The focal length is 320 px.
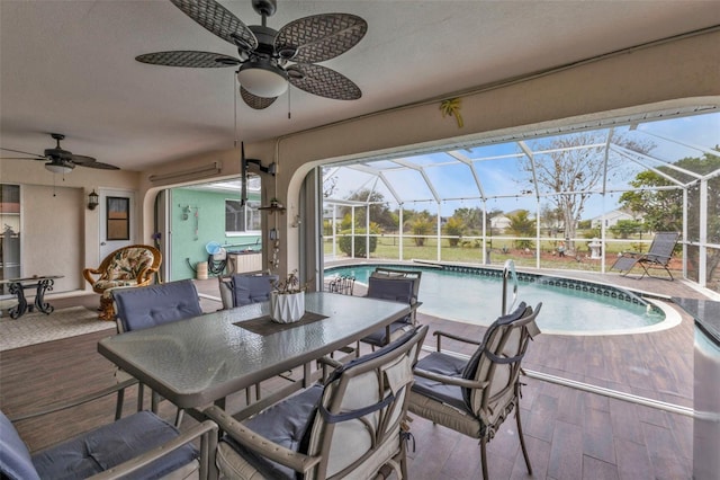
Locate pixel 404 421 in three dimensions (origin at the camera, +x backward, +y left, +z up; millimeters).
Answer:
(-1350, -190, -776)

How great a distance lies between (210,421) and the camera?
1.16m

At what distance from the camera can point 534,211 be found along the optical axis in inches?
297

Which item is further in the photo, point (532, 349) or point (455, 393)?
point (532, 349)

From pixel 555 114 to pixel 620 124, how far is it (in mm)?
650

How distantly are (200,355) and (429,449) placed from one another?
145 centimetres

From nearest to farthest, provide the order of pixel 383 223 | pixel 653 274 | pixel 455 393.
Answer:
pixel 455 393, pixel 653 274, pixel 383 223

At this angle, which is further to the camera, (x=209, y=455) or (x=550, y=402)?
(x=550, y=402)

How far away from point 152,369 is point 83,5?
2015 millimetres

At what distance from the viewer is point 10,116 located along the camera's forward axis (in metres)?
3.51

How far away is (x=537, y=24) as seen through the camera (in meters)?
1.91

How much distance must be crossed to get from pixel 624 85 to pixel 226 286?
341 cm

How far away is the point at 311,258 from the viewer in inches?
171

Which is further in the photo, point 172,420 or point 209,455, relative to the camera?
point 172,420

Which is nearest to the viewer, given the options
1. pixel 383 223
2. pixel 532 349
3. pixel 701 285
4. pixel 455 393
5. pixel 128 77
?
pixel 455 393

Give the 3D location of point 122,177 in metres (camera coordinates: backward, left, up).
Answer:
(-6.81, 5.12, 1.34)

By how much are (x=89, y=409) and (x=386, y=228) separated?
27.1 feet

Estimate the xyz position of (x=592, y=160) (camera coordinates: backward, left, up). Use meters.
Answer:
(-6.44, -4.73, 1.62)

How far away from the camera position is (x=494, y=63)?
2.37 metres

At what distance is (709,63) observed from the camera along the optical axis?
1.92 metres

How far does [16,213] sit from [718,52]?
9343 mm

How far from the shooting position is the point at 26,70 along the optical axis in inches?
97.8

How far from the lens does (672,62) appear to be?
2.02 meters
